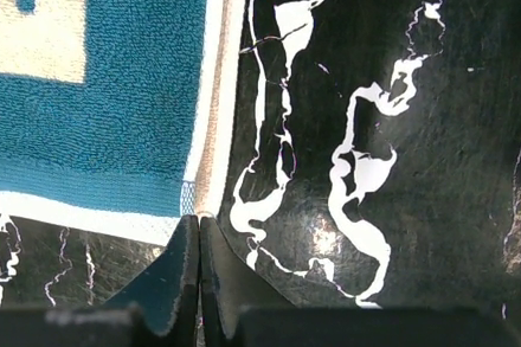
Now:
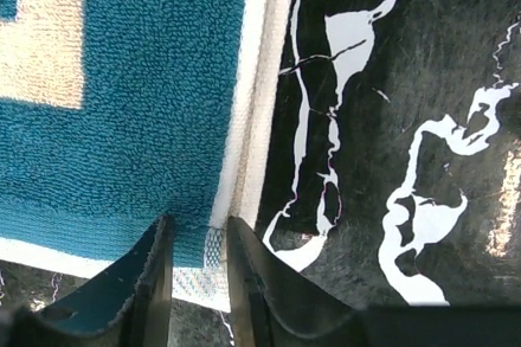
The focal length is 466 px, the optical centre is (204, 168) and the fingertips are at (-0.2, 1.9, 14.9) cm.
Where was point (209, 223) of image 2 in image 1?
[183, 177]
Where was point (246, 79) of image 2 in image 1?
[211, 56]
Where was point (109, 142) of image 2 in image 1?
[104, 109]
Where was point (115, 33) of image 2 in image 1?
[109, 21]
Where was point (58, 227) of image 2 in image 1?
[64, 182]
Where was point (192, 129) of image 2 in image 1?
[169, 96]
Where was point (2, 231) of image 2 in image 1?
[19, 186]
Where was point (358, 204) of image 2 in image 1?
[309, 159]
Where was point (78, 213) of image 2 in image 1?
[80, 169]
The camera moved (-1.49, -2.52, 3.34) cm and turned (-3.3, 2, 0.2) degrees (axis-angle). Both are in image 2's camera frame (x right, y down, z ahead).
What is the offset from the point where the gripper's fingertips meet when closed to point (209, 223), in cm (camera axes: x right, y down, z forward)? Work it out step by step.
Same point in image 1: (183, 177)
Lens distortion: small
Corrected for the turn = (183, 177) rotated by (3.3, -2, -0.2) degrees = (167, 150)
Disparity in y = 150 - 223 = -73 px
Pixels from centre = 150 - 168 = -18 px
Depth = (focal length * move down - pixels from centre * move ahead) / disparity = (466 * (-2.52) - (-18) * 3.34) / (-73) = (-1174.32 - (-60.12)) / (-73) = -1114.2 / (-73) = 15.3 cm
Right of the camera = (x - centre x) * depth / focal length = (209 - 204) * 15.3 / 466 = 0.2 cm
Down from the camera = (y - centre y) * depth / focal length = (223 - 168) * 15.3 / 466 = 1.8 cm
Offset = (right, down, depth) - fingertips = (0.2, 1.8, 15.3) - (-0.2, 1.9, 14.9) = (0.4, -0.1, 0.4) cm
Between the fingers? yes
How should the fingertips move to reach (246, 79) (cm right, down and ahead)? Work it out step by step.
Same point in image 1: (211, 56)
Lens distortion: small
Corrected for the turn = (211, 56) rotated by (3.3, -2, -0.2) degrees = (194, 27)
Disparity in x = 194 - 246 = -52 px
Pixels from centre = 194 - 204 = -10 px
Depth = (focal length * move right - pixels from centre * move ahead) / disparity = (466 * (-1.49) - (-10) * 3.34) / (-52) = (-694.34 - (-33.4)) / (-52) = -660.94 / (-52) = 12.7 cm
Right of the camera = (x - centre x) * depth / focal length = (246 - 204) * 12.7 / 466 = 1.1 cm
Down from the camera = (y - centre y) * depth / focal length = (79 - 168) * 12.7 / 466 = -2.4 cm
Offset = (right, down, depth) - fingertips = (1.1, -2.4, 12.7) - (-0.2, 1.9, 14.9) = (1.3, -4.3, -2.2) cm
Between the fingers? no
